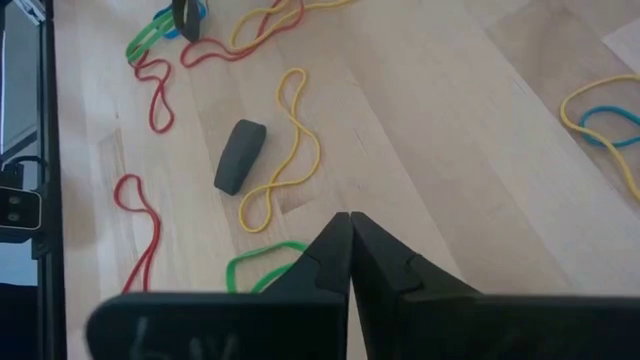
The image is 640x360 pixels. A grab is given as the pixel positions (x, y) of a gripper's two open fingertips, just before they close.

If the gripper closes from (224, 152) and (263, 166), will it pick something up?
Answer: Yes

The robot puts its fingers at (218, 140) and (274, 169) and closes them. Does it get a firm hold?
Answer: Yes

